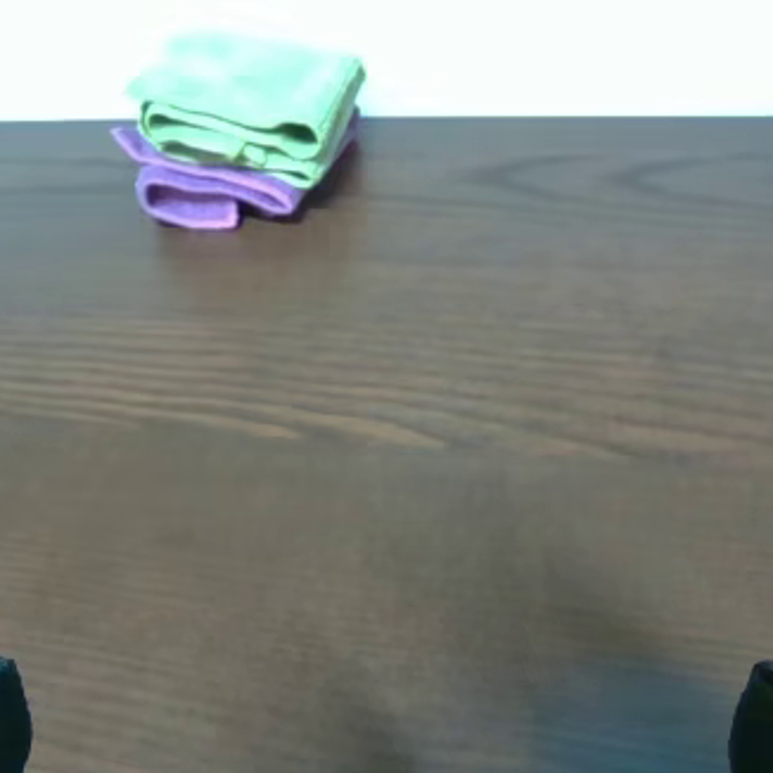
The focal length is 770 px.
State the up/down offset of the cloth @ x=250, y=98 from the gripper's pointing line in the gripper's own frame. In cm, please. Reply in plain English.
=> In end-effector coordinates, the vertical delta from the gripper's pointing axis to the cloth @ x=250, y=98 is 4.8 centimeters up.
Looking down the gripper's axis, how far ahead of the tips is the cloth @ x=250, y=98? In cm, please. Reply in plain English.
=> Counting only the direction the gripper points, the cloth @ x=250, y=98 is ahead of the jaw tips by 42.4 centimeters.
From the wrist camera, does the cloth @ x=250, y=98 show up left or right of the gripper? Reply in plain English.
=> To line up with the cloth @ x=250, y=98, the gripper must shift left.
